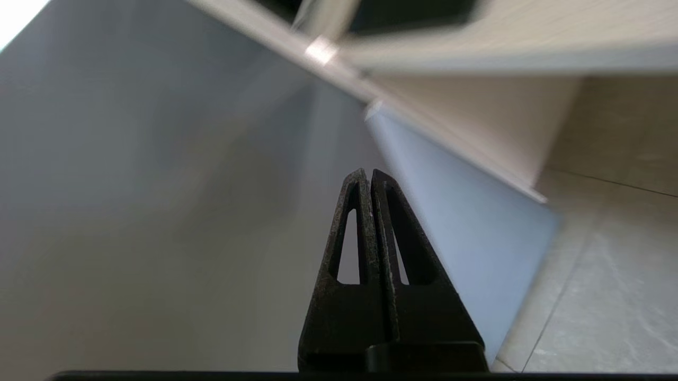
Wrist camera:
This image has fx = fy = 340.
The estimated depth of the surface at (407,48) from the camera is 45.6cm.
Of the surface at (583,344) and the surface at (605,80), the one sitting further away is the surface at (605,80).
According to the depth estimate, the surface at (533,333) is 100.1cm from the camera.
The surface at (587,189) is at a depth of 103.1cm.
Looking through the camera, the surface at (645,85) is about 101.2cm away.
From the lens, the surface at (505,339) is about 104.7cm away.
